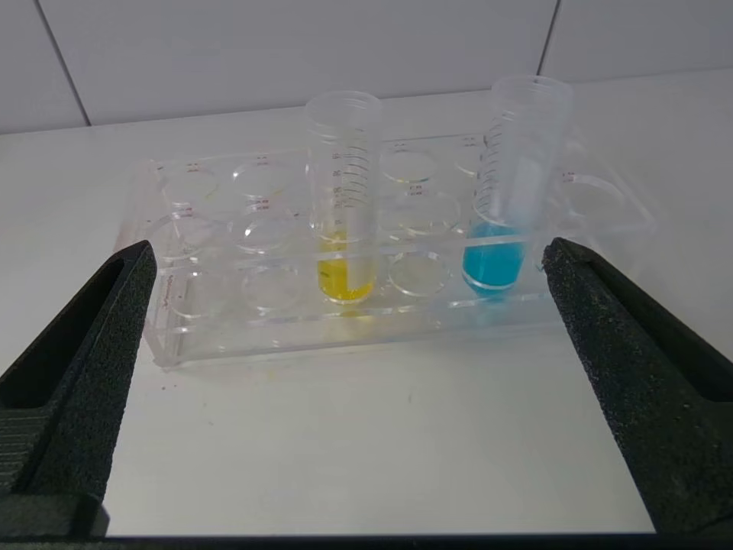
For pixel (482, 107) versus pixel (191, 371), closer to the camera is pixel (191, 371).
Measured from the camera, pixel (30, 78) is thirty-eight centimetres away.
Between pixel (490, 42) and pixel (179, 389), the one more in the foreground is pixel (179, 389).
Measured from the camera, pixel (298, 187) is thirty-six centimetres away.
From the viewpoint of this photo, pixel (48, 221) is thirty-three centimetres away.
